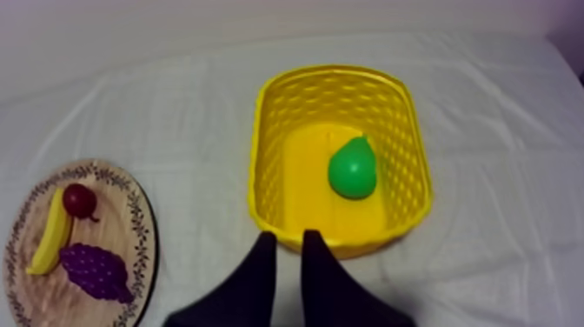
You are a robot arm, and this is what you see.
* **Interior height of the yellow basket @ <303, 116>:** 0.10 m
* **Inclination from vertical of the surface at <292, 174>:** 86 degrees
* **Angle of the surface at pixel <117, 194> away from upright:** 81 degrees
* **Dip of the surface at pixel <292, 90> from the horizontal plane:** 85 degrees
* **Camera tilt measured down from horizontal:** 61 degrees
